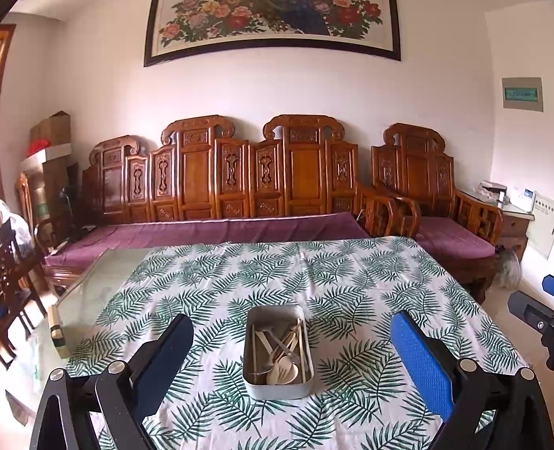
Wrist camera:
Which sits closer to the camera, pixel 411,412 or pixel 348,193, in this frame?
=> pixel 411,412
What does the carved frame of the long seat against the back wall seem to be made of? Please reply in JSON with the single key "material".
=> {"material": "wood"}
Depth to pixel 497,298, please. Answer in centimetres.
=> 116.2 cm
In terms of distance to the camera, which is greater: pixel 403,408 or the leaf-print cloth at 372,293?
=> the leaf-print cloth at 372,293
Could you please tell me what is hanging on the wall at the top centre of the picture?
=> A framed floral picture
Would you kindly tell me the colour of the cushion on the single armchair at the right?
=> The armchair's cushion is purple.
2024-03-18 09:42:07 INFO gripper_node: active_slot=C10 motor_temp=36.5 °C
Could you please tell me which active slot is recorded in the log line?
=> The active slot recorded in the log line is C10.
